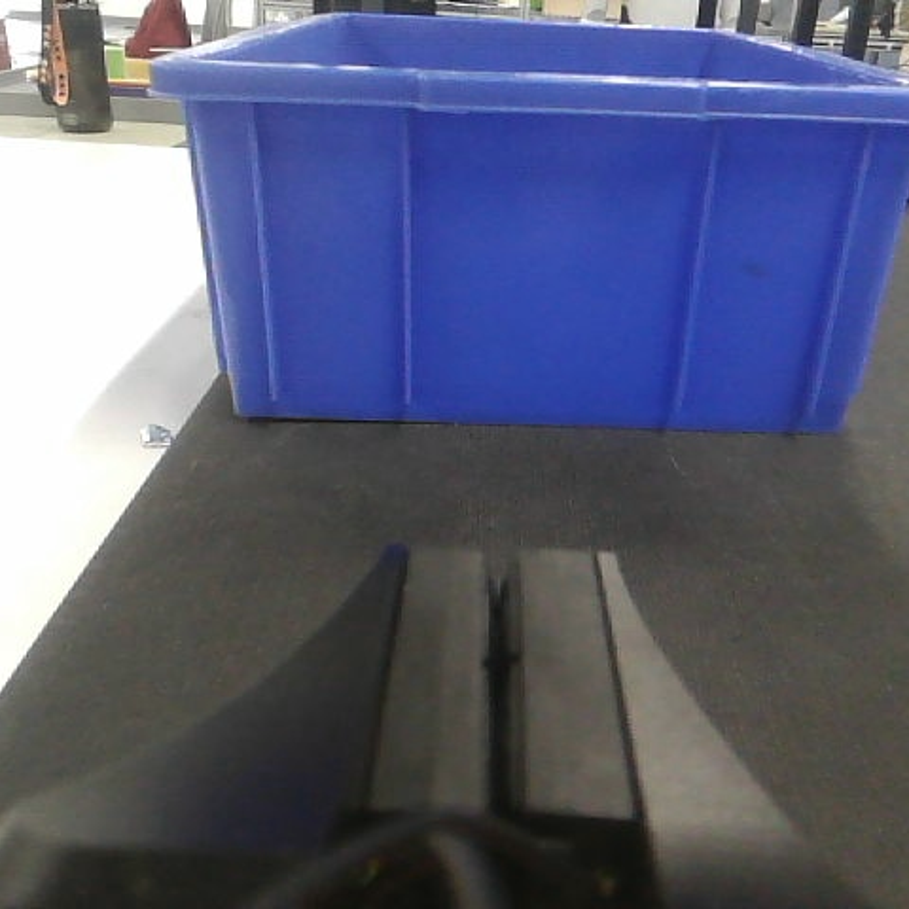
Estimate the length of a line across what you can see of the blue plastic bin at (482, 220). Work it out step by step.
True size: about 31.9 cm
Opposite edges: (201, 213), (896, 232)
Size in the image = sqrt((896 - 201)^2 + (232 - 213)^2) = 695 px
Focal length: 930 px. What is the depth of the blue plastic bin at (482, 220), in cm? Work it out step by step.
Distance = focal length * true size / size in the image = 930 * 31.9 / 695 = 42.7 cm
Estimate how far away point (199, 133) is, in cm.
40.8
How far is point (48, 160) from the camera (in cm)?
132.4
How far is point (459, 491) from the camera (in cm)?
41.6
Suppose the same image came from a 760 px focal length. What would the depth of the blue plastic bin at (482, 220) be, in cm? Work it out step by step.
Distance = focal length * true size / size in the image = 760 * 31.9 / 695 = 34.9 cm
